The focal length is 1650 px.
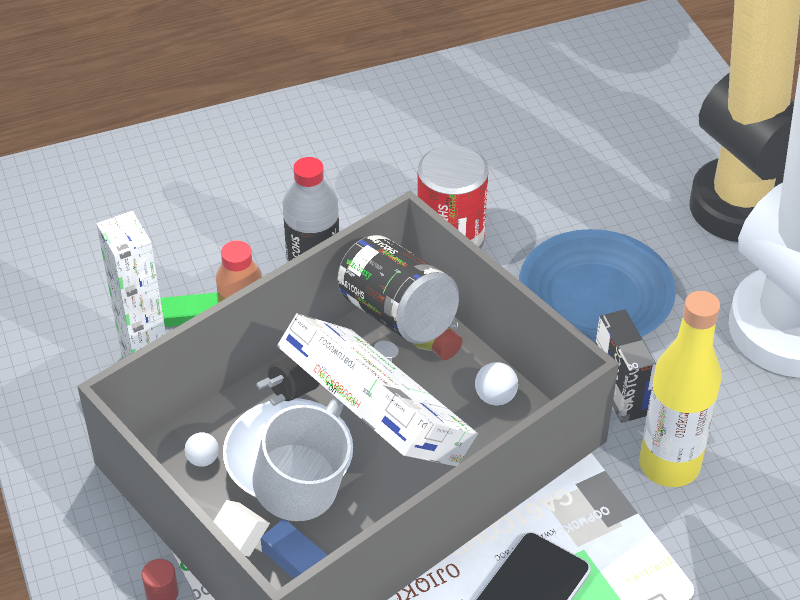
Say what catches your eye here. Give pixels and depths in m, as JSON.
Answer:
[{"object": "box", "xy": [630, 366], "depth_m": 1.584}, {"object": "bottle", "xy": [683, 397], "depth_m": 1.490}]

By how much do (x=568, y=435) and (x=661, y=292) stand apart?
0.842 ft

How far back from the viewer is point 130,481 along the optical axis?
1.534 m

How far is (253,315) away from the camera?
162.2cm

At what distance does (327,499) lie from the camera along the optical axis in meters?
1.509

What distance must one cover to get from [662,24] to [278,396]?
0.774m

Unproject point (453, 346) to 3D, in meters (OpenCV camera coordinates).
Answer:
(0.054, 0.047, 1.672)

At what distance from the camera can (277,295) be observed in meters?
1.629

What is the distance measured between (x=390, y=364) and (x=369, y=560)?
229mm

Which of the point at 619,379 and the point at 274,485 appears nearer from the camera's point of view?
the point at 274,485

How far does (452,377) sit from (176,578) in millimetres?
350

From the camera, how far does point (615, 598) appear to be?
4.939ft

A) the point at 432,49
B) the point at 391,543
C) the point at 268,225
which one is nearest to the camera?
the point at 391,543

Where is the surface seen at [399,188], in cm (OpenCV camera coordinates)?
(-0.1, -12.6, 186.6)

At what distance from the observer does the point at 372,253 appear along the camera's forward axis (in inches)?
63.60

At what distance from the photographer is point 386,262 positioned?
5.243 ft

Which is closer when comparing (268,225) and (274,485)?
(274,485)

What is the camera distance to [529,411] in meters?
1.646
